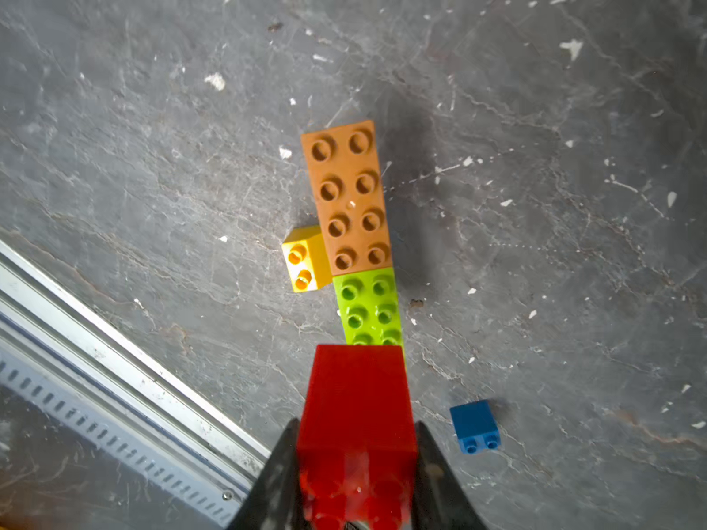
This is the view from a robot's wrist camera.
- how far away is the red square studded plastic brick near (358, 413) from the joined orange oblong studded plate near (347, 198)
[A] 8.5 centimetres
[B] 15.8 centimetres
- A
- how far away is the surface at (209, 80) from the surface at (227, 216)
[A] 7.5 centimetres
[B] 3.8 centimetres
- A
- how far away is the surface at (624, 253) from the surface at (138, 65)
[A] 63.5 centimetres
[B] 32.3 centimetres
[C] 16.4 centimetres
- B
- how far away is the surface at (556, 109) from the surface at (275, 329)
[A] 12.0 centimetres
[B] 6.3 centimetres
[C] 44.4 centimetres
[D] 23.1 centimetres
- D
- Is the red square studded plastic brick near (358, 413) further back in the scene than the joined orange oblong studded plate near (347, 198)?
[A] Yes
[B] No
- B
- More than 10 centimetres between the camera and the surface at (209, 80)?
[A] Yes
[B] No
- A
